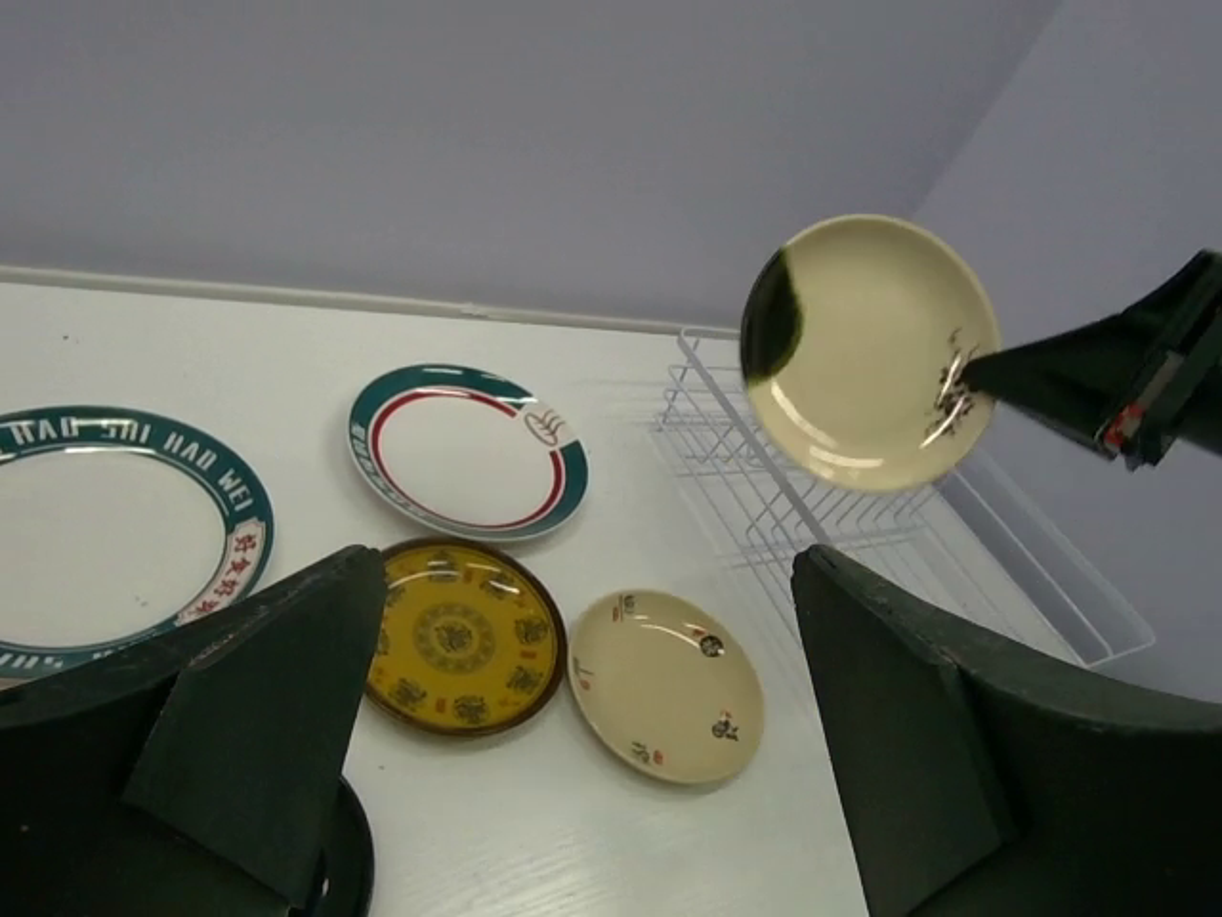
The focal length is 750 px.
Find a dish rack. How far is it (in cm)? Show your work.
Location: (965, 543)
Edges: (657, 436), (1124, 655)
Apparent size = sqrt((1124 - 657)^2 + (655 - 436)^2) = 516 px
Actual size: about 55.1 cm
Depth = focal length * actual size / apparent size = 750 * 55.1 / 516 = 80.1 cm
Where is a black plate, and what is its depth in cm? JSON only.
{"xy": [346, 860], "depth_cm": 37.0}
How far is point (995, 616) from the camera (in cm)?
74.2
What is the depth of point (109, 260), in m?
0.626
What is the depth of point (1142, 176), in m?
0.760
